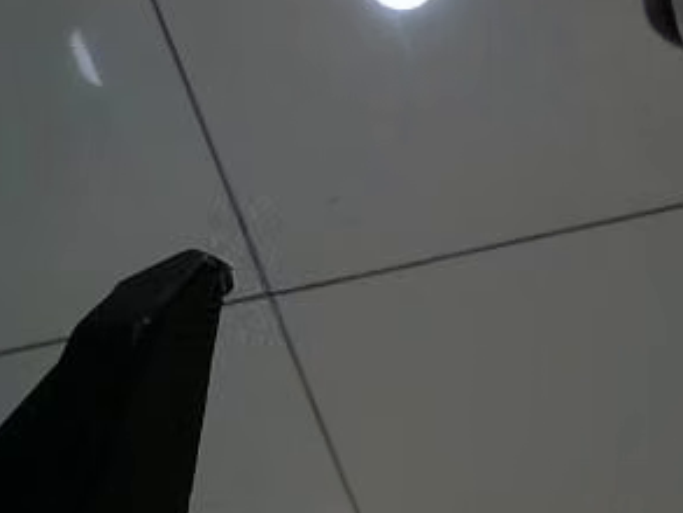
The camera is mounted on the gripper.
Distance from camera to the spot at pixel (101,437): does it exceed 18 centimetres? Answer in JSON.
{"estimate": false}
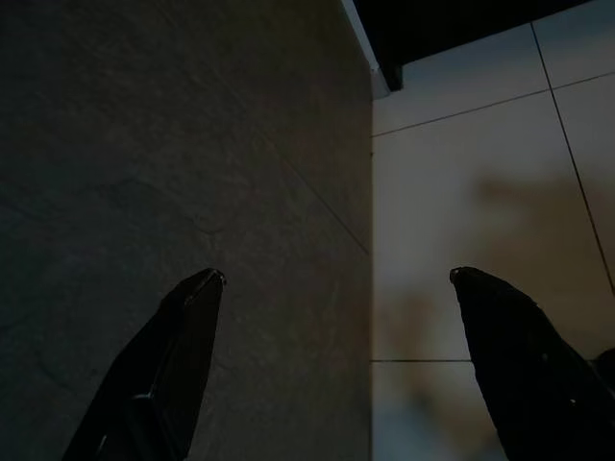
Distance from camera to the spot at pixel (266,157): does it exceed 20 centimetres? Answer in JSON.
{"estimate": true}
